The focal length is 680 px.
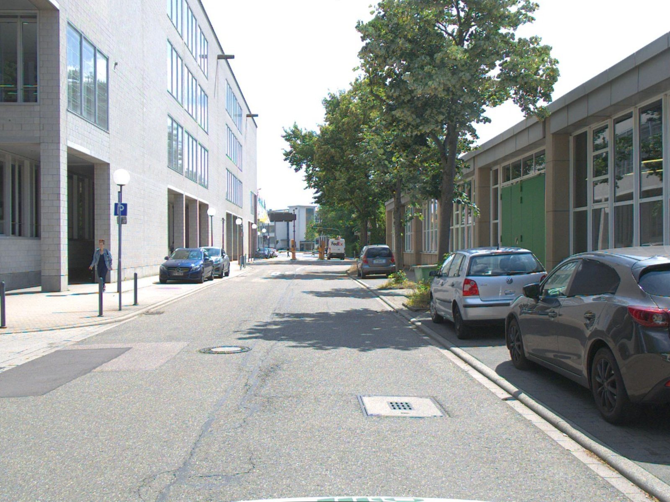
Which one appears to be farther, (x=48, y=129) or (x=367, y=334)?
(x=48, y=129)

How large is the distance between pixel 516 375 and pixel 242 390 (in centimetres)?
328

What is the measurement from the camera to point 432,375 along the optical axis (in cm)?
828

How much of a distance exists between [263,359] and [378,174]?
60.1 ft

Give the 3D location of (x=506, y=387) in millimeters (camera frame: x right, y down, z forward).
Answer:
(1935, 1465, 7614)

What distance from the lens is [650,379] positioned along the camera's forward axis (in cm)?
539

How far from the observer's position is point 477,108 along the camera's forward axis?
15785 millimetres

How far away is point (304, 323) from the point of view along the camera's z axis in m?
14.2

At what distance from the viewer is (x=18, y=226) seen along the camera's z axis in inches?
1032

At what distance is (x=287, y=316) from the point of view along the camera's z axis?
15464mm

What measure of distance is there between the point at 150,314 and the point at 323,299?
5430 mm

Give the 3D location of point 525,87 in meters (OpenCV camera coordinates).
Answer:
(3.92, -3.21, 13.91)

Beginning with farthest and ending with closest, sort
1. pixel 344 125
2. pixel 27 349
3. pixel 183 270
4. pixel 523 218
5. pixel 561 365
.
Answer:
pixel 344 125, pixel 183 270, pixel 523 218, pixel 27 349, pixel 561 365

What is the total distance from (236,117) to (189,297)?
5709 centimetres

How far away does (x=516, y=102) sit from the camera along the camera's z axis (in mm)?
14196

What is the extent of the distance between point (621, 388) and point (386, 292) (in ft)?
56.3

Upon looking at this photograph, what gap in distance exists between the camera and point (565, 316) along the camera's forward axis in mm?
6967

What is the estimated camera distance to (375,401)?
6.84 m

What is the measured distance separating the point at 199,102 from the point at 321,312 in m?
37.1

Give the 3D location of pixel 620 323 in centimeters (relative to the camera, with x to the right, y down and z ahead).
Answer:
(244, 59, 576)

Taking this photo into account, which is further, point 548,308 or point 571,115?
point 571,115

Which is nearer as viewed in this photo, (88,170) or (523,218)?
(523,218)

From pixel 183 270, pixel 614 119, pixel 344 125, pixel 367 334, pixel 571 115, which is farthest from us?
pixel 344 125
